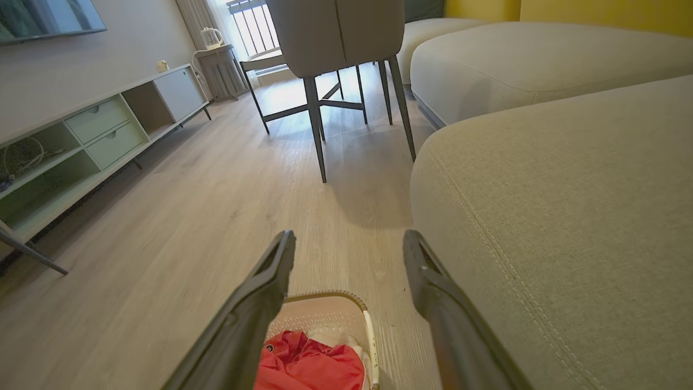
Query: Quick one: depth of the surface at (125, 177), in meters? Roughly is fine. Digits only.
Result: 1.90
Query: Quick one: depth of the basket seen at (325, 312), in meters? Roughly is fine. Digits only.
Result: 0.50
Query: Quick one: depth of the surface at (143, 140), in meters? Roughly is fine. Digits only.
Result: 1.79
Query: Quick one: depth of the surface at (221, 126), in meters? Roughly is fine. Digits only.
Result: 2.40
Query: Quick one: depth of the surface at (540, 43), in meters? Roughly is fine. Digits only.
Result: 0.82
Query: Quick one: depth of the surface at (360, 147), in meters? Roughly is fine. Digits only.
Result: 1.36
